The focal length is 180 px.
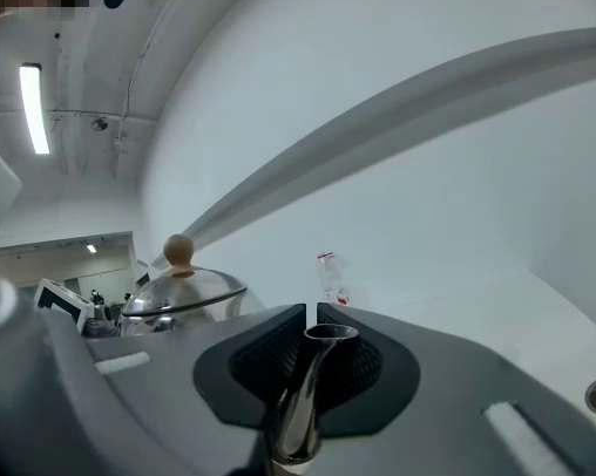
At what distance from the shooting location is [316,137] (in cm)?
57.8

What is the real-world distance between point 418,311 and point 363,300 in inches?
8.72

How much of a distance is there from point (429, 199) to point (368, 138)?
308mm

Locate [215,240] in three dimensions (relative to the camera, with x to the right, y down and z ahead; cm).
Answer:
(-61.7, 2.9, 128.3)

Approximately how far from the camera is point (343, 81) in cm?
42.3

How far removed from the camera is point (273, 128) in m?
0.611

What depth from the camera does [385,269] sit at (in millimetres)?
616

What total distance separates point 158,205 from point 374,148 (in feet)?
6.956

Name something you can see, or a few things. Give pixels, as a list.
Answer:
- thin steel spout [304,391]

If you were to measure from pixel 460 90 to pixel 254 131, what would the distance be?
2.655ft

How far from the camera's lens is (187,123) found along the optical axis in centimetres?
107.6

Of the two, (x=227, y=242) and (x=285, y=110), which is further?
(x=227, y=242)

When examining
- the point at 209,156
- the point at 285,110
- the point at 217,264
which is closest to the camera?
the point at 285,110

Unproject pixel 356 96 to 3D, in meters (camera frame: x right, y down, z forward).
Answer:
(0.166, -0.420, 0.414)

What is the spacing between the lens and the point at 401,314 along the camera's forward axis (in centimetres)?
60.1

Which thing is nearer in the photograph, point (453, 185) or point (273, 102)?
point (453, 185)

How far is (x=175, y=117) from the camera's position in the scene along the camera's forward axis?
123.5cm

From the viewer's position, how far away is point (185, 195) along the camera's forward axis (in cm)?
116.5
